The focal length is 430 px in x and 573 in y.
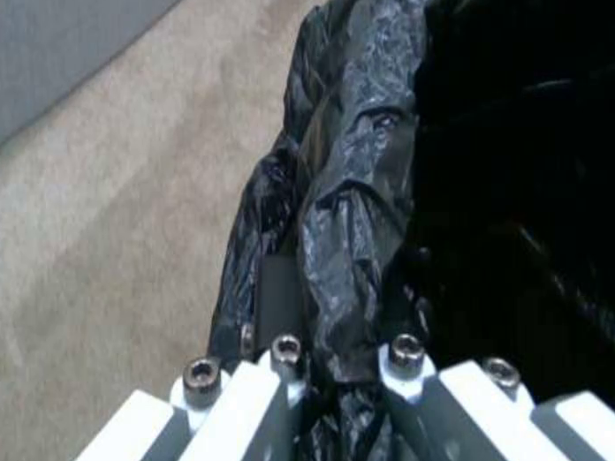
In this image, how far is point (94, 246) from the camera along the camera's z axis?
1.593ft

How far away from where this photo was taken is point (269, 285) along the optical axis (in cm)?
11.5

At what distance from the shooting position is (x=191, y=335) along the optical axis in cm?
47.0

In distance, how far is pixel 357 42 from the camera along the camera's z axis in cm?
13.5

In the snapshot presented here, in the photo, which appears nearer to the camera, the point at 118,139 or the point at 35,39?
the point at 35,39

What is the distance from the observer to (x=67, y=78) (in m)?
0.56

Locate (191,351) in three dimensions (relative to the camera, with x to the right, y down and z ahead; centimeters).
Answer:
(-12.7, 9.9, 46.1)

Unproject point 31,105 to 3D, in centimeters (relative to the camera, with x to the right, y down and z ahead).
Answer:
(-34.9, -11.9, 52.3)

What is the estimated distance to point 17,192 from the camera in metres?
0.49

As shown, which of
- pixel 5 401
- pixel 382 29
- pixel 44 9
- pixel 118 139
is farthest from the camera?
pixel 118 139

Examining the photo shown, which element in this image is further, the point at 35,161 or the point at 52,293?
the point at 35,161

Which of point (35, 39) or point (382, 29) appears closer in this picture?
point (382, 29)

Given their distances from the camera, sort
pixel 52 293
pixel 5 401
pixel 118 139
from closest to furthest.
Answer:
pixel 5 401, pixel 52 293, pixel 118 139

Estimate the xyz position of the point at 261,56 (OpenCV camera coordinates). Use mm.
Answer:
(-80, -226, 751)

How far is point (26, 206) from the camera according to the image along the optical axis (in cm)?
48.4

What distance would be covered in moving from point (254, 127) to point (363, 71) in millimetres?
547

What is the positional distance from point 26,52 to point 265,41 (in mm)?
400

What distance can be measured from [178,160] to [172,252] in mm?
119

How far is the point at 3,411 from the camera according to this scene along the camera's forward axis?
0.38 meters

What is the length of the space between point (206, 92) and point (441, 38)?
0.56 metres

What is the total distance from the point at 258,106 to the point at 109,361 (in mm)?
381

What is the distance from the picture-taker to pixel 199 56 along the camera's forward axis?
0.70 metres

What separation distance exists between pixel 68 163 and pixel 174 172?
13.2cm
